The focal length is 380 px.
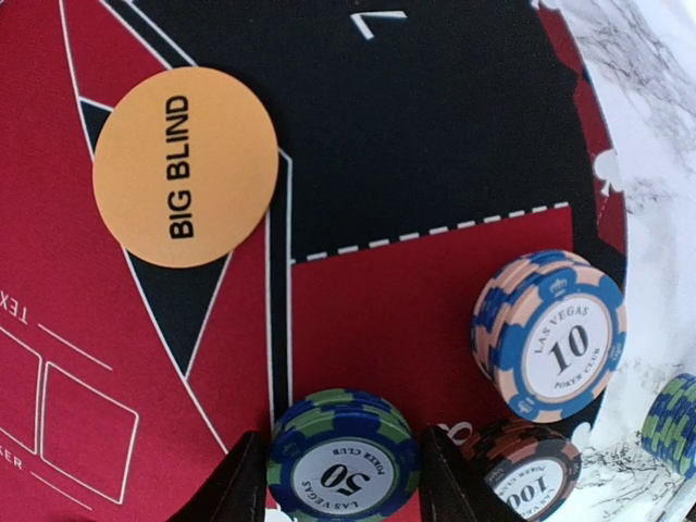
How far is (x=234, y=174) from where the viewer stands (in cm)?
8.3

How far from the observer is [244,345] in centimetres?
9.1

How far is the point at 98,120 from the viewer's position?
8.1 cm

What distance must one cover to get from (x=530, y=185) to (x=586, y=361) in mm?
48

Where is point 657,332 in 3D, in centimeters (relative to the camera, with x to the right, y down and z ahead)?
(12.0, 2.8, 10.4)

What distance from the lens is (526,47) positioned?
0.281ft

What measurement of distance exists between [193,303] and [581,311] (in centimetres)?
9.4

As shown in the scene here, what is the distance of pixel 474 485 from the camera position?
2.49 inches

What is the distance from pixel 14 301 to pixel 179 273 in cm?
6.2

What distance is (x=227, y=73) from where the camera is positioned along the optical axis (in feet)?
0.27

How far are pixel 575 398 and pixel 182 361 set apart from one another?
0.10 metres

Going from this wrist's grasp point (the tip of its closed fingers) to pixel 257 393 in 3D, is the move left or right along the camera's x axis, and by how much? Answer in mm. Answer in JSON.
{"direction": "left", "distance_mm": 23}

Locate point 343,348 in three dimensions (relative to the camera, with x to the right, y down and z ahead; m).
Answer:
(0.001, 0.023, 0.093)

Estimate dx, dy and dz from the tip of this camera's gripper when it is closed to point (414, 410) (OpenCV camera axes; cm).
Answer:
(2.0, -1.0, 0.3)

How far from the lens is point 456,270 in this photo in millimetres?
92

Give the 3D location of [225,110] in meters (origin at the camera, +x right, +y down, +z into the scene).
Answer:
(-0.027, -0.035, 0.081)

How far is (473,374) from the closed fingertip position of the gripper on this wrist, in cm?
4.1

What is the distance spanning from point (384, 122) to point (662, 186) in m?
0.10

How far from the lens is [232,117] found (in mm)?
81

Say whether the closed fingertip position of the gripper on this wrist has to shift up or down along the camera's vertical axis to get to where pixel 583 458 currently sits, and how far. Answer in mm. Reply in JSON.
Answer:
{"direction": "down", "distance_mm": 25}

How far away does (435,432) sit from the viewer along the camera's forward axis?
87mm
